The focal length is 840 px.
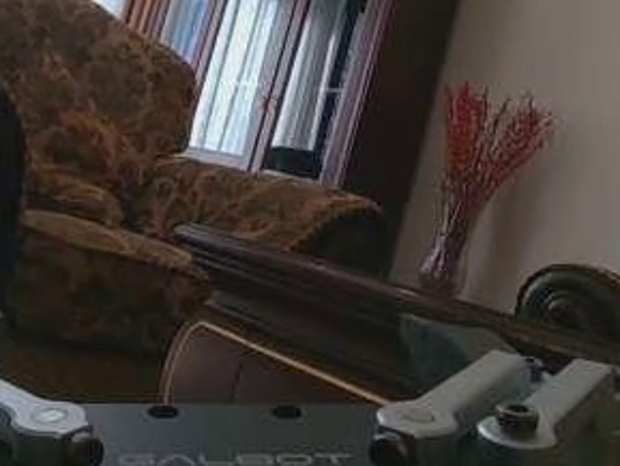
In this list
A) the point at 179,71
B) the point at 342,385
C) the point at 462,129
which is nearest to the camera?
the point at 342,385

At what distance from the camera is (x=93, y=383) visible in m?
1.45

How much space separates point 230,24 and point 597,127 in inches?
65.65

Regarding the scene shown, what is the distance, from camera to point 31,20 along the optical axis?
6.146 ft

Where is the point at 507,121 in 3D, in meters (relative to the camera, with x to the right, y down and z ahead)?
(0.706, -0.414, 3.191)

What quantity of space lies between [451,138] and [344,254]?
1.37 m

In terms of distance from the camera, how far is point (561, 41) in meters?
3.19

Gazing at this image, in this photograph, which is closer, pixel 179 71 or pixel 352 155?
pixel 179 71

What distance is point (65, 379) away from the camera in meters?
1.41

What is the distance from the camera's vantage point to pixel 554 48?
3.20 metres

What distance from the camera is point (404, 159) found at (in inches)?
134.25

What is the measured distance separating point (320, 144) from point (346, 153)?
9.48 inches

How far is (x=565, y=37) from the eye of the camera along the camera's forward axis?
3183mm

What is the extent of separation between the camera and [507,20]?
334.5 centimetres

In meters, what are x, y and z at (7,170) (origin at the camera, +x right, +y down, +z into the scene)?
(-0.462, -0.093, 1.233)

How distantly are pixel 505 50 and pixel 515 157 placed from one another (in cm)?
48.5

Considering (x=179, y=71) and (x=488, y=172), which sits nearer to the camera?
(x=179, y=71)

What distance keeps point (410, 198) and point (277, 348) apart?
102.53 inches

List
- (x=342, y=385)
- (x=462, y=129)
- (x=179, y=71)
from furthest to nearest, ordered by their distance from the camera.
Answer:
(x=462, y=129) → (x=179, y=71) → (x=342, y=385)

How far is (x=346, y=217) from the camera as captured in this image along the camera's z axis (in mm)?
1818

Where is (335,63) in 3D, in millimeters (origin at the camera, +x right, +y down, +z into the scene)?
(101, -685, 3402)

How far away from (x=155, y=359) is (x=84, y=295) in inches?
9.65
